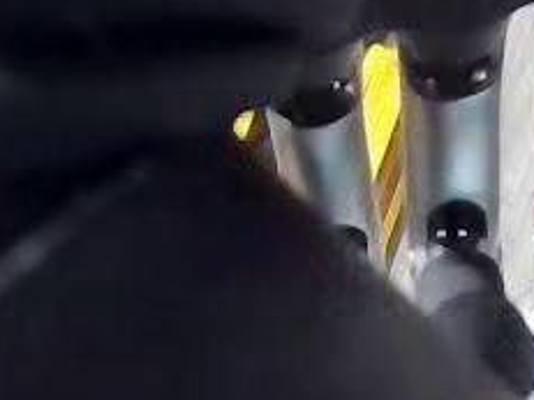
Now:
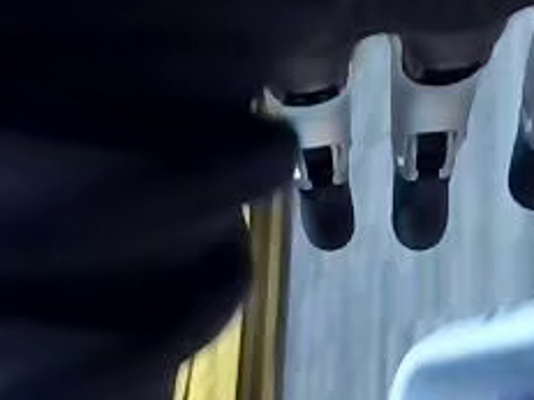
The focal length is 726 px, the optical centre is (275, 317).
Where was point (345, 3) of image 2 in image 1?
on the gripper
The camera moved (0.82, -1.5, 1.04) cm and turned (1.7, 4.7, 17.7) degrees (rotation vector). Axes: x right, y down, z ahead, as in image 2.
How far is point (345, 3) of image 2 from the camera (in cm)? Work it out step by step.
Same point in image 1: it moves with the camera, so can't triangulate
Estimated depth ≈ 7.4 cm
